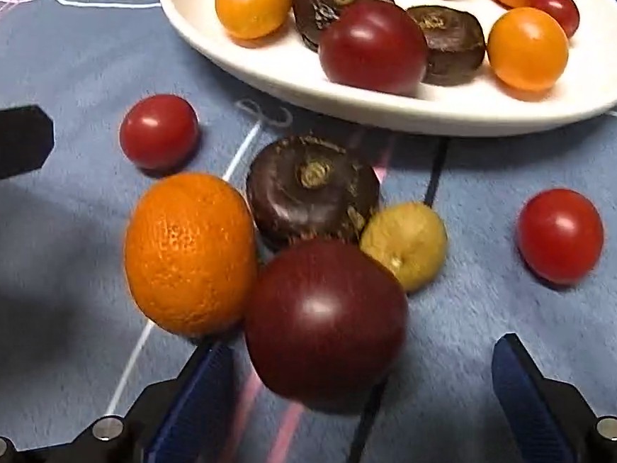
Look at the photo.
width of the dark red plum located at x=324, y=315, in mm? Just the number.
38

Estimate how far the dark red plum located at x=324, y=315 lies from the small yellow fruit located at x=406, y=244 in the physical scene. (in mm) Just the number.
38

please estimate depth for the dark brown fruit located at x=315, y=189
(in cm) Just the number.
13.2

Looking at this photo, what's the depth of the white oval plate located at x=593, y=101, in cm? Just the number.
14.3

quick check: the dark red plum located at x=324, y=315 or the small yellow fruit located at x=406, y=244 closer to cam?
dark red plum

